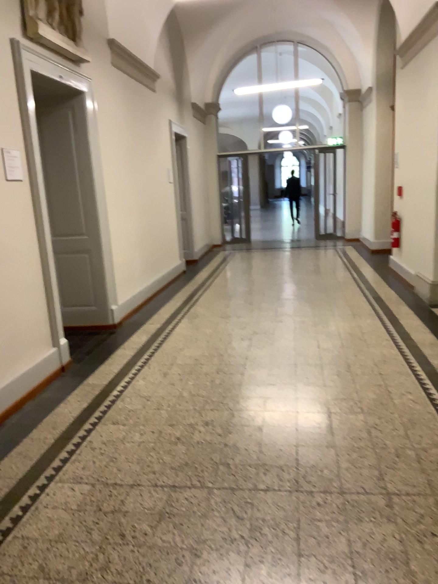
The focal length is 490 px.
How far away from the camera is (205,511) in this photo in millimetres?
2172

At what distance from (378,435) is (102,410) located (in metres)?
1.72

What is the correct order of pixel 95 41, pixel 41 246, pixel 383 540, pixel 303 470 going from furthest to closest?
pixel 95 41 → pixel 41 246 → pixel 303 470 → pixel 383 540

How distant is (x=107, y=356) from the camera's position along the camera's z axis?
428cm

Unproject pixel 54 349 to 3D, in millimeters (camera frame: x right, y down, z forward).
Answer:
(-1290, 459, 3820)

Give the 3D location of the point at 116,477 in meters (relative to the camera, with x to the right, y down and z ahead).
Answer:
(-0.52, 0.94, 2.46)

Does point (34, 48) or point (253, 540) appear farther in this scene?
point (34, 48)

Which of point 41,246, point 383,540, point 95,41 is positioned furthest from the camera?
point 95,41

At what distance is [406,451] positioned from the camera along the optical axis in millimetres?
2529

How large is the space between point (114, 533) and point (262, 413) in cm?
125

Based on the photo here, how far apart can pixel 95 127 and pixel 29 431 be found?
3.02 meters

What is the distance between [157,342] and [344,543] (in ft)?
9.49

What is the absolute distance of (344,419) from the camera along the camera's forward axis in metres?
2.90

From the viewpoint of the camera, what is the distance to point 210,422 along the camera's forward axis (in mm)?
2979

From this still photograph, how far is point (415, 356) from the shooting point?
3.87 metres

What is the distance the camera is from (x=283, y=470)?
2441 millimetres

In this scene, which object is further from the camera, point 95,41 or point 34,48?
point 95,41

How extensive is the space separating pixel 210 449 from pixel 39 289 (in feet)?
6.11

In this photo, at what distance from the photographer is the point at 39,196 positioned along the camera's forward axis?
3.71m

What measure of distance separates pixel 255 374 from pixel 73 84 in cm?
294

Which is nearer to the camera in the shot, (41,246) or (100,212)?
(41,246)

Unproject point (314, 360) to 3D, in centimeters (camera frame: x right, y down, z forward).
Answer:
(75, 56, 387)

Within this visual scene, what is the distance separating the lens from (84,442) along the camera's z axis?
9.22ft
